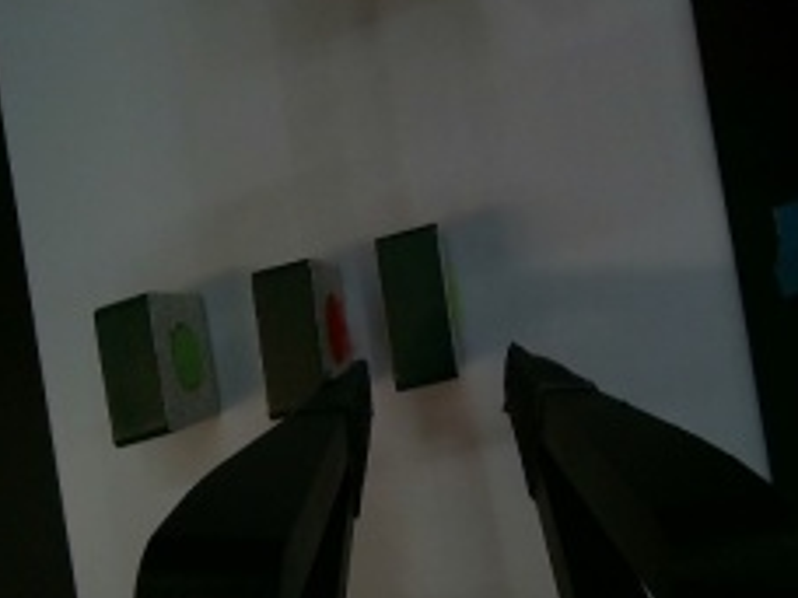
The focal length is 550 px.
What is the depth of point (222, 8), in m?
0.21
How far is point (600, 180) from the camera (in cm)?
19.5
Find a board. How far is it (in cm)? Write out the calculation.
Pixel: (313, 82)
Endpoints: (38, 347), (730, 239)
Apparent size = √((730 − 38)² + (347 − 239)²) = 700 px
Physical size ≈ 27.0 cm
Distance = focal length × physical size ÷ apparent size = 550 × 27.0 ÷ 700 = 21.2 cm
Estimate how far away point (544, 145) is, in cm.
19.8
